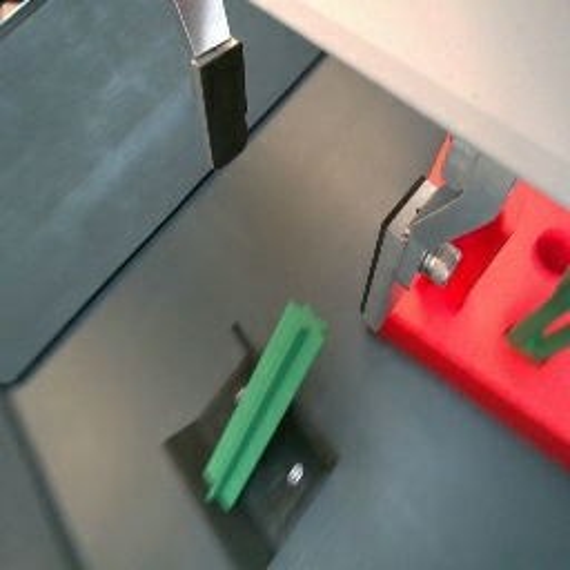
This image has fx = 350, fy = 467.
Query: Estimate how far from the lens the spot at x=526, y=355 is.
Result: Looks like 28.8 cm.
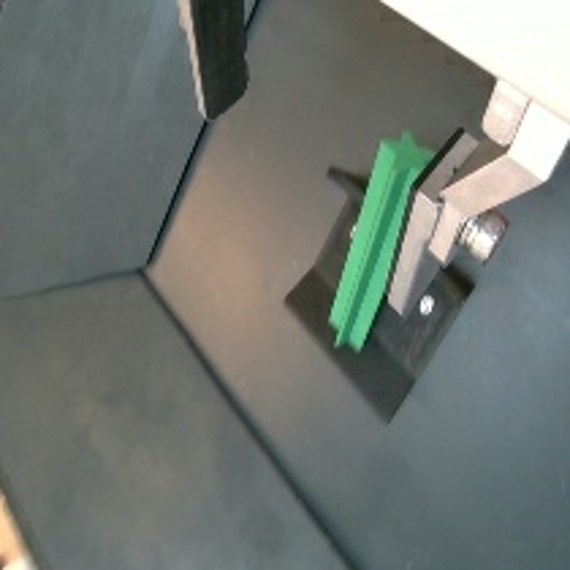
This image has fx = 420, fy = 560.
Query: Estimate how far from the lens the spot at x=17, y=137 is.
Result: Looks like 43.0 cm.
